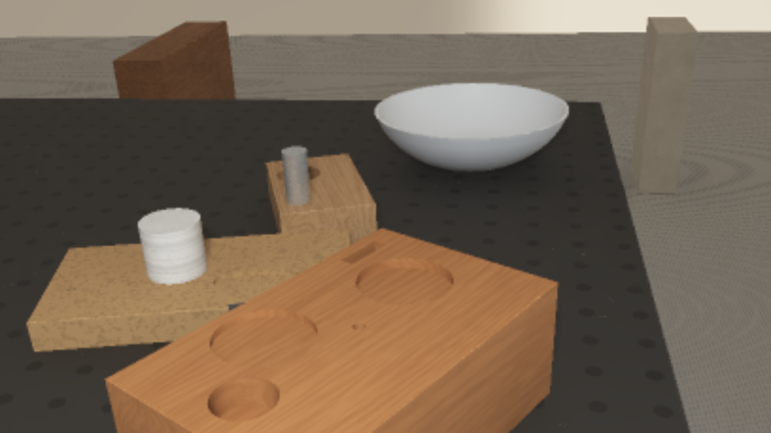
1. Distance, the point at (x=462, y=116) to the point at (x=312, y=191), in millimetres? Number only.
278
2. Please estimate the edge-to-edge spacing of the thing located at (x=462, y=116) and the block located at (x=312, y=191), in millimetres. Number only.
48
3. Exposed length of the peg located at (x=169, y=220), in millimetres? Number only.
39
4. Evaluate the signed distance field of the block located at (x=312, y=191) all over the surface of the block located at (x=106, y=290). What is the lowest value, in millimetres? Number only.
11
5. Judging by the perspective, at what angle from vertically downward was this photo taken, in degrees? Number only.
66
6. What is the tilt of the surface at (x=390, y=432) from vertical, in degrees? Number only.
0
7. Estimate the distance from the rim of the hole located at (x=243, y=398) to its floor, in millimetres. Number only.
16
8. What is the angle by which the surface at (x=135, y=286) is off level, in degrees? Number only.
0
